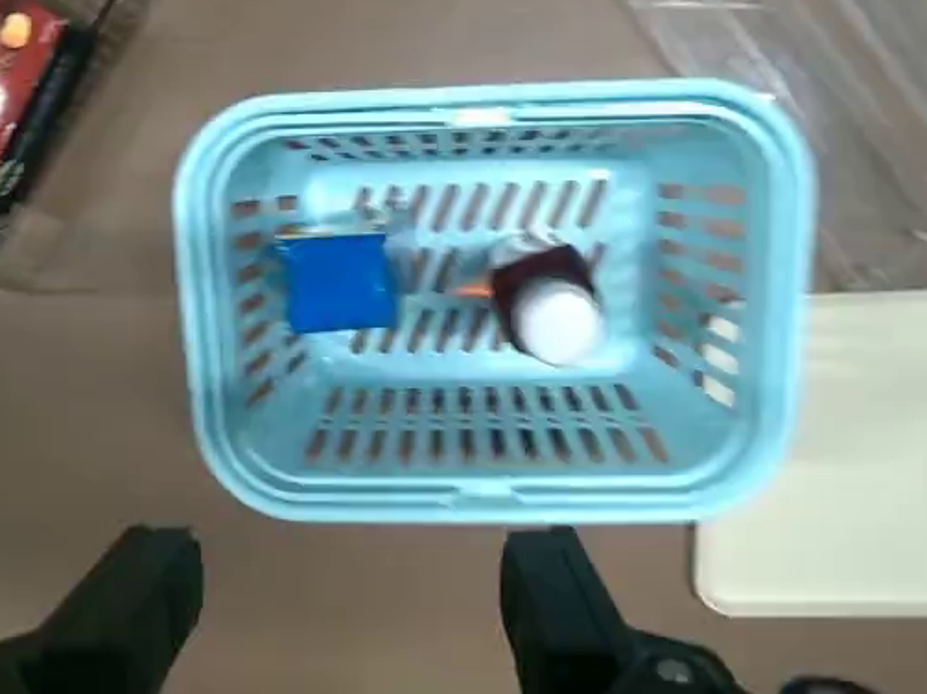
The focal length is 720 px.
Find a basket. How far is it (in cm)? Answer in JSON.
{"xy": [677, 179], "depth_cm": 46.5}
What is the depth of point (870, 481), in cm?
55.5
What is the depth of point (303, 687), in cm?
63.4
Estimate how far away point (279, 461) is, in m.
0.424
